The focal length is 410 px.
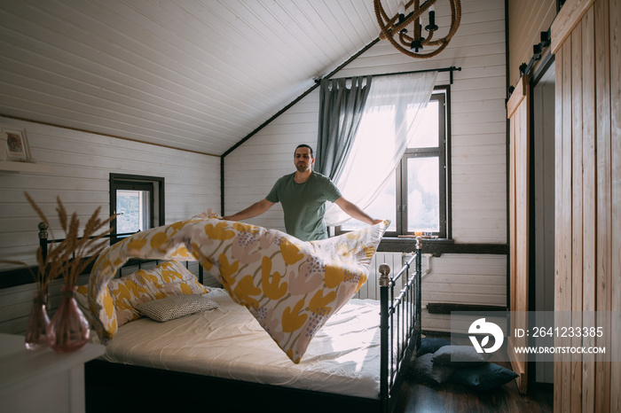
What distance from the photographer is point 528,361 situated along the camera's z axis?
114 inches

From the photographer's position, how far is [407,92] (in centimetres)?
414

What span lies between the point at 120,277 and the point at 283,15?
237 centimetres

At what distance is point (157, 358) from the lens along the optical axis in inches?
89.5

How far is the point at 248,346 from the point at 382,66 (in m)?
3.22

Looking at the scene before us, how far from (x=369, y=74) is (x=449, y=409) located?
3206 millimetres

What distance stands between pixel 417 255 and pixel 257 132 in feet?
7.51

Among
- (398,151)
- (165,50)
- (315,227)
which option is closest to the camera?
(165,50)

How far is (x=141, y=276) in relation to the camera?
120 inches

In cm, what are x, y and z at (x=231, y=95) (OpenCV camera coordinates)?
(-72, -101, 372)

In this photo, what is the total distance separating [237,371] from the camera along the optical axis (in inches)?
82.7

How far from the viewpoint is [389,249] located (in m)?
4.22

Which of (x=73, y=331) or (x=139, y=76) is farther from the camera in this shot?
(x=139, y=76)

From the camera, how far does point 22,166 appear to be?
243 cm

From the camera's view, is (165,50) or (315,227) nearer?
(165,50)

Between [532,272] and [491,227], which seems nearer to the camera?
[532,272]

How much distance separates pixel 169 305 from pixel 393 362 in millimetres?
1572

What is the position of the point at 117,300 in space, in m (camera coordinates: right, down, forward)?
(-1.30, 0.64, 2.76)

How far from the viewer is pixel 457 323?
159 inches

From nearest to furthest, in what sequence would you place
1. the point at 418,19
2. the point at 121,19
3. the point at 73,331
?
1. the point at 73,331
2. the point at 418,19
3. the point at 121,19

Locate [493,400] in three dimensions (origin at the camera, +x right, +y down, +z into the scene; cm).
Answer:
(125, 132, 278)

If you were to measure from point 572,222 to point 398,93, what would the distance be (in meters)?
2.74

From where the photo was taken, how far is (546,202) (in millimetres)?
2811
